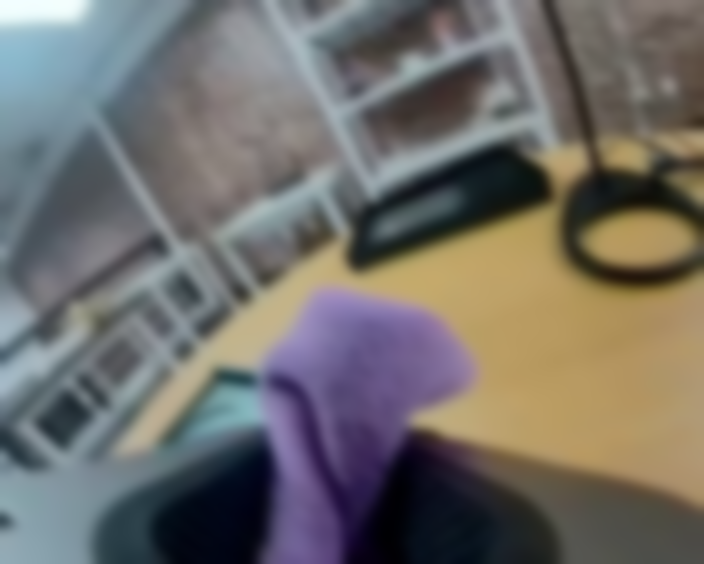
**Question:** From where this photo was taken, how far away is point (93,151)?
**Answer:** approx. 9.0 ft

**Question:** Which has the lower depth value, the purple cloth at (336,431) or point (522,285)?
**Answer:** the purple cloth at (336,431)

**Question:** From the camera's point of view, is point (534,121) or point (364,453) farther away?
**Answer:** point (534,121)

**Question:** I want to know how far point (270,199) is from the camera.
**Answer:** approx. 6.9 ft

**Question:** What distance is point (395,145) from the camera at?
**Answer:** approx. 7.1 ft

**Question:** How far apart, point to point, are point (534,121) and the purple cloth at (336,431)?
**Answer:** approx. 5.7 ft

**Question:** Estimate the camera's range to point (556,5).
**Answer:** approx. 4.7 ft

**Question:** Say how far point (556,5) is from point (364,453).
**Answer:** approx. 8.3 ft

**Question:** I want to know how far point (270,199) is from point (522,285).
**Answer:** approx. 6.6 ft

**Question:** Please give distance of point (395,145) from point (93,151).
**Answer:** approx. 10.4 ft

